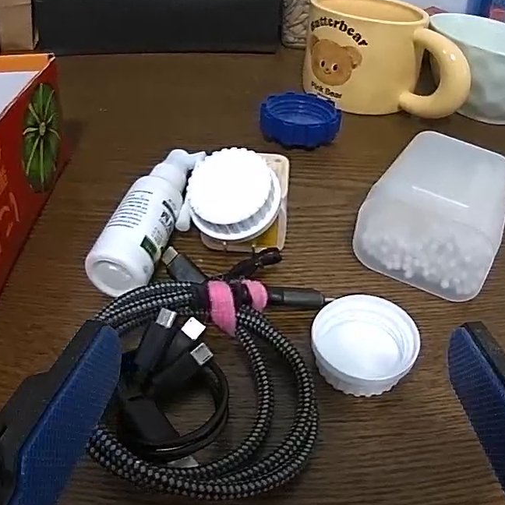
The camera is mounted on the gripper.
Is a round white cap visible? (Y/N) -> Y.
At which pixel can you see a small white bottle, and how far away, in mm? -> x=137, y=226, 198 millimetres
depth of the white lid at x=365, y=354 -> 171 millimetres.
